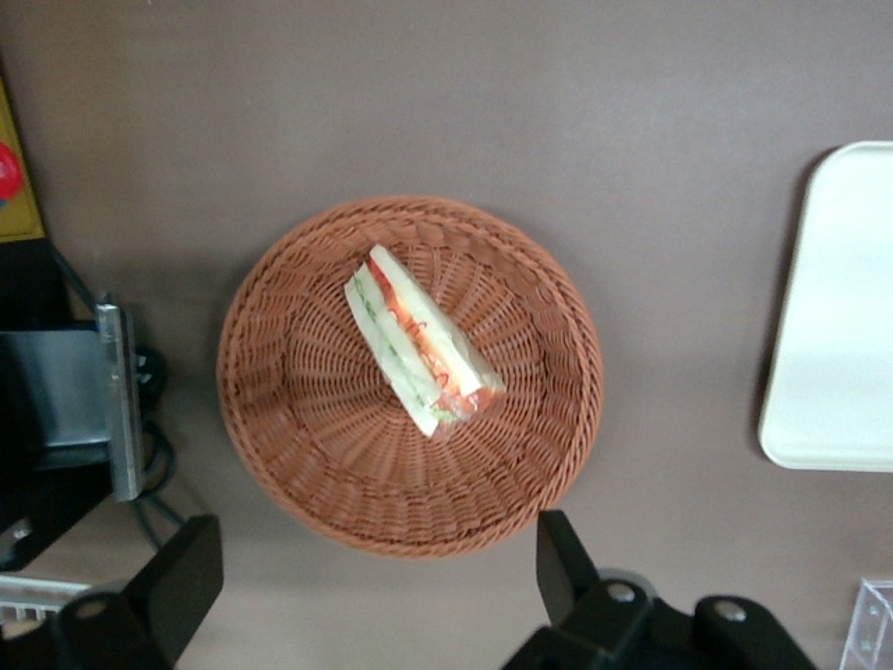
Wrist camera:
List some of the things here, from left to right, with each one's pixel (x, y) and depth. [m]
brown wicker basket: [307, 409]; 0.462 m
wrapped sandwich: [431, 366]; 0.338 m
white plastic tray: [829, 397]; 0.453 m

